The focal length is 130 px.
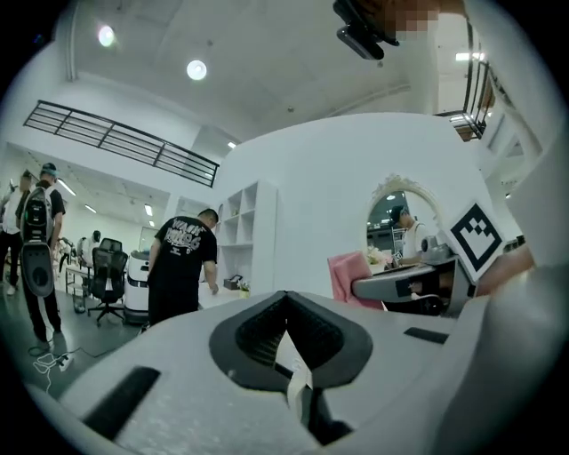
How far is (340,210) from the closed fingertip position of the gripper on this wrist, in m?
0.955

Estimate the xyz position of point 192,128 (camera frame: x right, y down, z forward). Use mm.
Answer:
(-2632, -2791, 2907)

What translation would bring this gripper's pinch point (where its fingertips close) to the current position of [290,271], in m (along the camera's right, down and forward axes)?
(0.046, 0.345, 0.999)

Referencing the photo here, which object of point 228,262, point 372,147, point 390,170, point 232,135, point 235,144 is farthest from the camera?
point 235,144

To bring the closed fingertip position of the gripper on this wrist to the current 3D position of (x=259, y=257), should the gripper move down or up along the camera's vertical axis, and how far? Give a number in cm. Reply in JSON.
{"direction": "down", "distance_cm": 22.7}

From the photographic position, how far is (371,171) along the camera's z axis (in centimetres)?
85.1

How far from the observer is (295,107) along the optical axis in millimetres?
3787

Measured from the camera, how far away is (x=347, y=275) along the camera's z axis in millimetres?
162

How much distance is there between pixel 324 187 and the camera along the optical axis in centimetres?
108.3

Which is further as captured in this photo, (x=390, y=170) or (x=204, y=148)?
(x=204, y=148)

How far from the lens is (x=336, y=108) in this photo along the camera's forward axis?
3737mm

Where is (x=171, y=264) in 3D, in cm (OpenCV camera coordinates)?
(-78.6, 27.5, 75.2)

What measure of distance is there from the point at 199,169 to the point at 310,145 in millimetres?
2984

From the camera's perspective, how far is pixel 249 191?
1.473m

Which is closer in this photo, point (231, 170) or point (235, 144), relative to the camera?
point (231, 170)

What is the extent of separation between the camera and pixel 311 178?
1.200m

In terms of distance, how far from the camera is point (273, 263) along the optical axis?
1235 millimetres

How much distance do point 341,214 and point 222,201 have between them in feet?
5.191

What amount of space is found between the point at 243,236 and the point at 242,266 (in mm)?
458

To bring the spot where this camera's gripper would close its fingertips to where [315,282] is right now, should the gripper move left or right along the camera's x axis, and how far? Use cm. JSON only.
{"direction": "right", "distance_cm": 22.5}

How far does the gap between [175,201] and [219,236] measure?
1.829m

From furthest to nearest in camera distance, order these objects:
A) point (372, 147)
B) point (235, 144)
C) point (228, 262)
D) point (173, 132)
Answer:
point (235, 144)
point (173, 132)
point (228, 262)
point (372, 147)

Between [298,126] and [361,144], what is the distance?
96.7cm

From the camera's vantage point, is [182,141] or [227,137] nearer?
[182,141]

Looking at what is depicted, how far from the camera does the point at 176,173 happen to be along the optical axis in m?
2.487

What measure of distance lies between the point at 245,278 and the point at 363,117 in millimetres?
2099

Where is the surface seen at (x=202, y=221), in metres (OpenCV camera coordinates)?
(-0.670, -0.028, 1.000)
